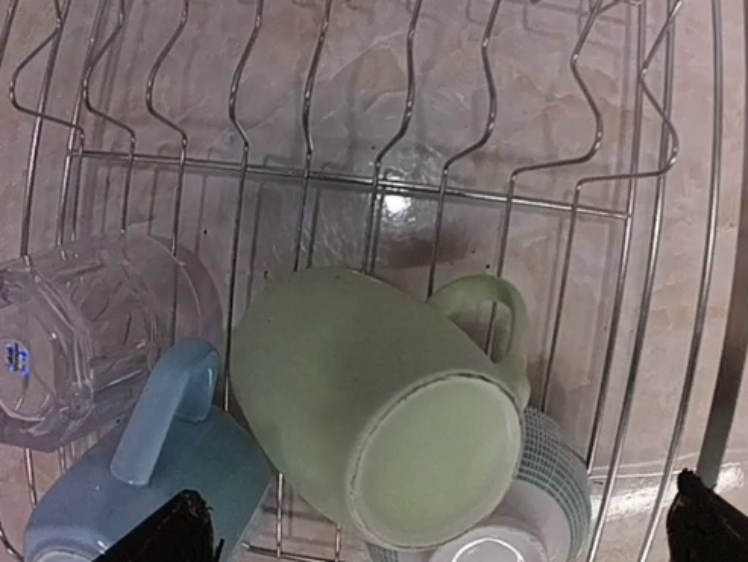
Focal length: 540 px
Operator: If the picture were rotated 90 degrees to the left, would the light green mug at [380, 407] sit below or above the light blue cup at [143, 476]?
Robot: above
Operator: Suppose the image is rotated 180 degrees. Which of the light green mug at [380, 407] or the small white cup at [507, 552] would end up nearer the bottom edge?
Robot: the light green mug
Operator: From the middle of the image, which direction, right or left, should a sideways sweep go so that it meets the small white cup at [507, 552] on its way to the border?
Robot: right
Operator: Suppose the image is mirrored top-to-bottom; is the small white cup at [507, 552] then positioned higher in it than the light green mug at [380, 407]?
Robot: yes
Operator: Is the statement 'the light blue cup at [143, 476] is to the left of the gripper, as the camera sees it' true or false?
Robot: true
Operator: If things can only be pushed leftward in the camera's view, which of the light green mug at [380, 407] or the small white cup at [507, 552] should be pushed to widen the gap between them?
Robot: the light green mug
